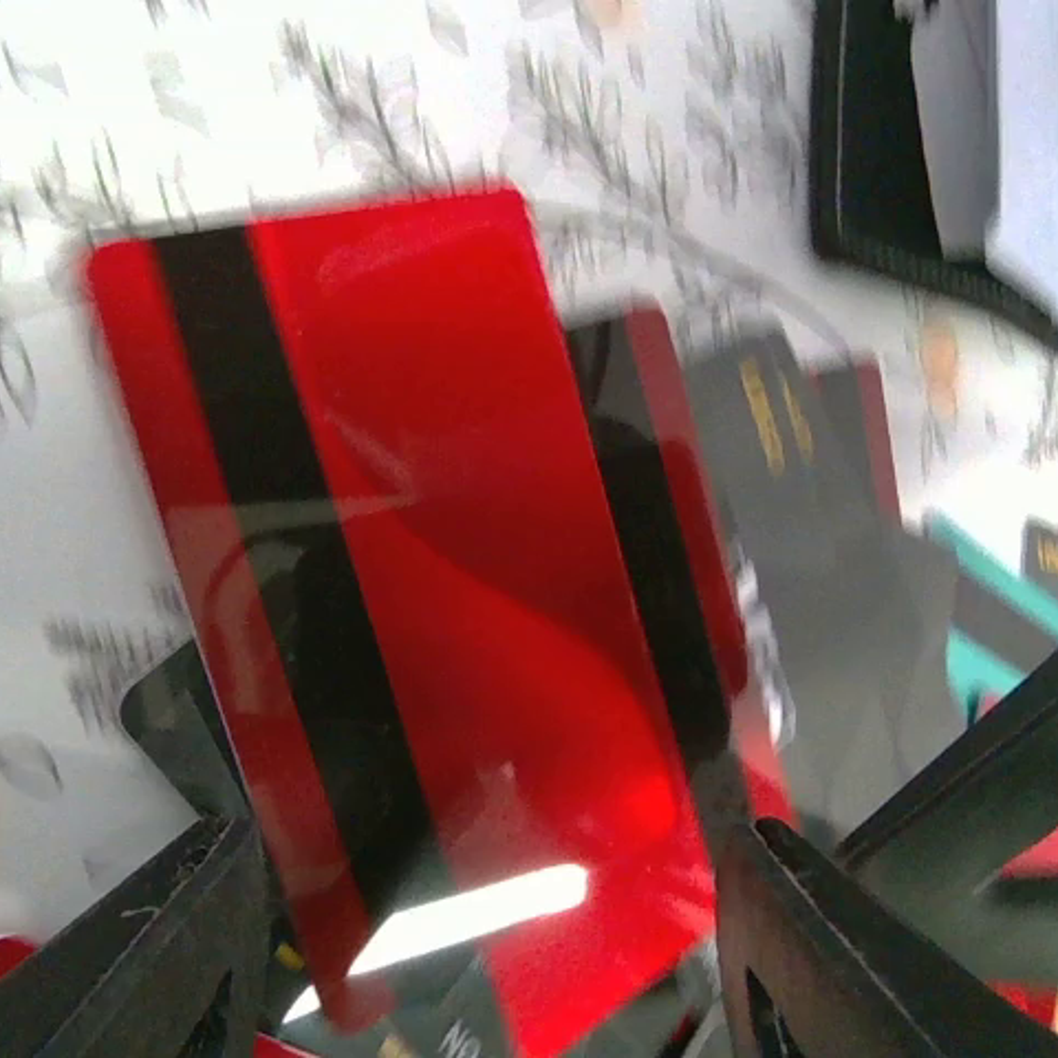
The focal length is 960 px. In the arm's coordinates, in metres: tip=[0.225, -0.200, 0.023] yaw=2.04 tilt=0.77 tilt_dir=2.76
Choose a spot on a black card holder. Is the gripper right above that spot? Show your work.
Black card holder: pixel (858, 133)
Where the gripper would land: (420, 839)
Error right in the picture ≈ 0.084 m
Error up in the picture ≈ 0.101 m
Picture right, in the arm's axes = (cos(yaw), sin(yaw)) = (cos(2.04), sin(2.04)) = (-0.452, 0.892)
Picture up, in the arm's axes = (-sin(yaw), cos(yaw)) = (-0.892, -0.452)
Move = error right · picture right + error up · picture up = 0.084 · (-0.452, 0.892) + 0.101 · (-0.892, -0.452) = (-0.128, 0.029) m
Target = tip + move = (0.225, -0.200) + (-0.128, 0.029) = (0.097, -0.171) m
Length of the move = √((-0.128)² + 0.029²) = 0.131 m
Lined up (within 0.02 m)? 0.131 ≥ 0.02, so no
